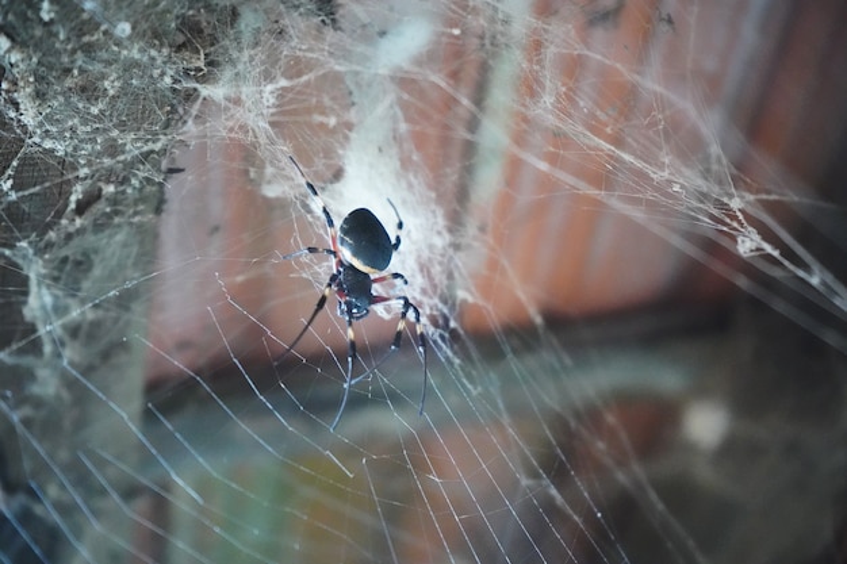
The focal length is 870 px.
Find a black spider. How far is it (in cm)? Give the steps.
Location: (357, 283)
Opposite edges: (290, 156), (420, 413)
Size in pixels = √((420 - 290)² + (413 - 156)²) = 288 px
Real size ≈ 8.2 cm
Depth = focal length × real size / size in pixels = 870 × 8.2 / 288 = 24.8 cm
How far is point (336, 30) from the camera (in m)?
0.241
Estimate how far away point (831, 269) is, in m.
0.277
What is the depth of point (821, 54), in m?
0.256
